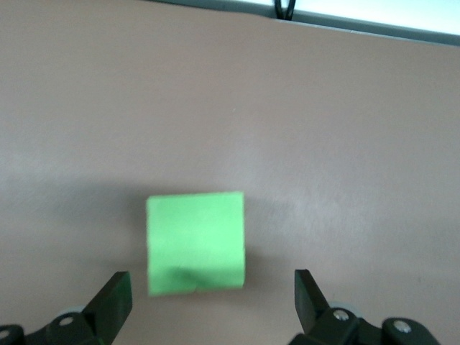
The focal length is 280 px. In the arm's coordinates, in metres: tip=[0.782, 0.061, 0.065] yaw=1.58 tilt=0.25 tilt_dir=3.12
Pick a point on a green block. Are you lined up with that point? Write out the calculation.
Green block: at (195, 242)
Where the gripper would land: (213, 272)
Error right in the image ≈ -0.011 m
Error up in the image ≈ 0.018 m
Image right, in the arm's axes = (cos(yaw), sin(yaw)) = (cos(1.58), sin(1.58)) = (-0.009, 1.000)
Image up, in the arm's axes = (-sin(yaw), cos(yaw)) = (-1.000, -0.009)
Move = error right × image right + error up × image up = -0.011 × (-0.009, 1.000) + 0.018 × (-1.000, -0.009) = (-0.018, -0.011) m
Target = tip + move = (0.782, 0.061) + (-0.018, -0.011) = (0.764, 0.050) m
Length of the move = √((-0.018)² + (-0.011)²) = 0.021 m
Lined up (within 0.02 m)? 0.021 ≥ 0.02, so no
